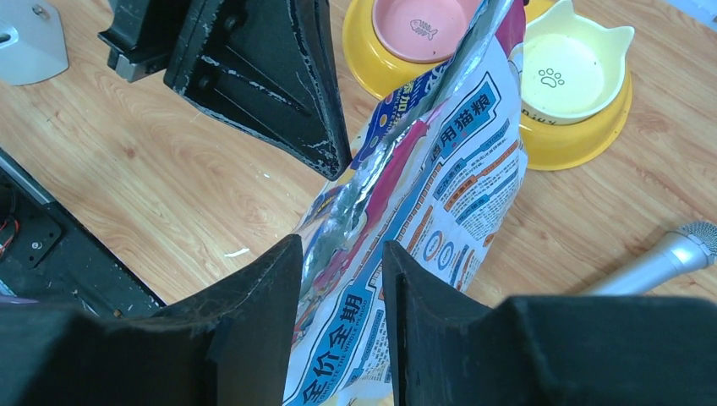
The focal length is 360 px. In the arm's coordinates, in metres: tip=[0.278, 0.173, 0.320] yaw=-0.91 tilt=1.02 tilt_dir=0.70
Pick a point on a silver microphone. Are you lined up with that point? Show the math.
Silver microphone: at (683, 253)
Where the gripper would land if it went straight down: (341, 245)
Error right in the picture ~ 0.339 m
Error up in the picture ~ -0.004 m
Picture right, in the arm's axes = (cos(yaw), sin(yaw)) = (cos(-0.91), sin(-0.91)) = (0.614, -0.790)
Picture up, in the arm's axes = (-sin(yaw), cos(yaw)) = (0.790, 0.614)
Move = error right * picture right + error up * picture up = 0.339 * (0.614, -0.790) + (-0.004) * (0.790, 0.614) = (0.205, -0.270) m
New position = tip + move = (0.278, 0.173) + (0.205, -0.270) = (0.483, -0.097) m
Distance to move = sqrt(0.205**2 + (-0.270)**2) = 0.339 m
Lined up (within 0.02 m)? 0.339 >= 0.02, so no
